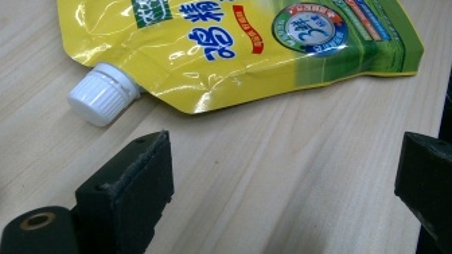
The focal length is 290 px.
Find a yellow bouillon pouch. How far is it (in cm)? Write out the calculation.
Location: (214, 38)
Edges: (65, 46), (421, 46)
Span in the image = 421 - 65 = 356 px
True span ≈ 19.8 cm
Distance from the camera = focal length · true span / span in the image = 290 · 19.8 / 356 = 16.1 cm
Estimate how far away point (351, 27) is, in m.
0.169
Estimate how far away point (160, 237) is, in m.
0.118
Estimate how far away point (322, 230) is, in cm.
13.1
